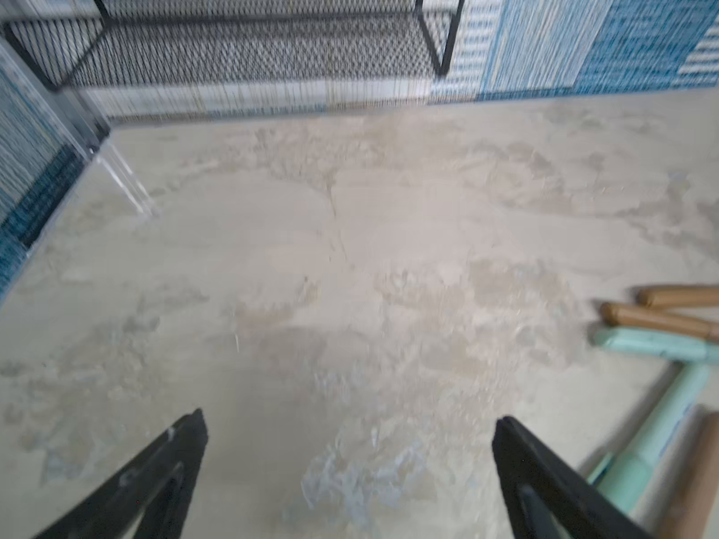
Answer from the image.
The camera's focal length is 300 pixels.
When you look at this photo, can you tell me which of the two, the spot at pixel <685, 89> or the mint cap at <649, 342>, is positioned farther away from the camera that took it? Tell me briefly.
=> The spot at pixel <685, 89> is the farther one.
What's the distance from my viewpoint to the brown cap at <653, 317>? (in centimetres) Tell me briefly.
=> Its depth is about 20.7 centimeters.
Given 10 centimeters, is the spot at pixel <703, 228> nearer the camera than that? (yes/no)
=> No
What's the depth to the spot at pixel <556, 165>? (in centimetres) Tell me briefly.
=> 30.8 centimeters, roughly.
Give the depth of the spot at pixel <451, 149> relative to the camera. (in centimetres) Tell me briefly.
=> Close to 32.1 centimeters.
From the camera, how far is the spot at pixel <631, 284>? (in centimetres) Tell me briefly.
=> Roughly 23.3 centimeters.
Find the distance between the spot at pixel <703, 228> and the mint cap at <649, 342>. (in centimetres) Tell me briefly.
=> Close to 14.7 centimeters.
